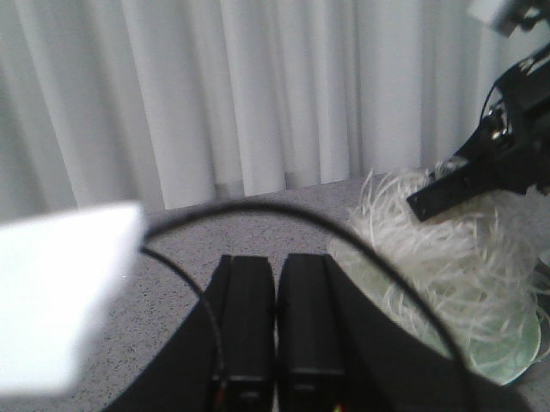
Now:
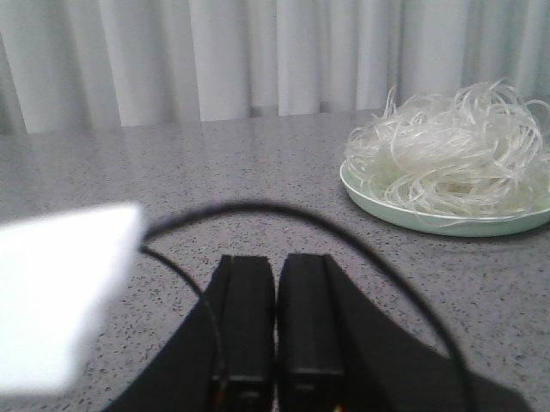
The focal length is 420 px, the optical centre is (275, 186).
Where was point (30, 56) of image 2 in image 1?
out of view
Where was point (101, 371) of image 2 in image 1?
out of view
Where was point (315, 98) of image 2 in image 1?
[280, 174]
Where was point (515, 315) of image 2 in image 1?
out of view
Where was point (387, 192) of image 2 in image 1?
hidden
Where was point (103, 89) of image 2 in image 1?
[59, 182]
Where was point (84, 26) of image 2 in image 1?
[32, 123]
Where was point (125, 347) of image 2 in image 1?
out of view
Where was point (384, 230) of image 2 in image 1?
hidden
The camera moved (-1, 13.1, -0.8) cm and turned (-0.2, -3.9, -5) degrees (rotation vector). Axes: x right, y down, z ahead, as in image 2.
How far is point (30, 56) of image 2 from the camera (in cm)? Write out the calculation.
Match in image 1: out of view, so can't triangulate
Depth by eye ≈ 67.7 cm
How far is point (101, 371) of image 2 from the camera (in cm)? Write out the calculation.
Match in image 1: out of view, so can't triangulate
Depth by eye ≈ 21.1 cm
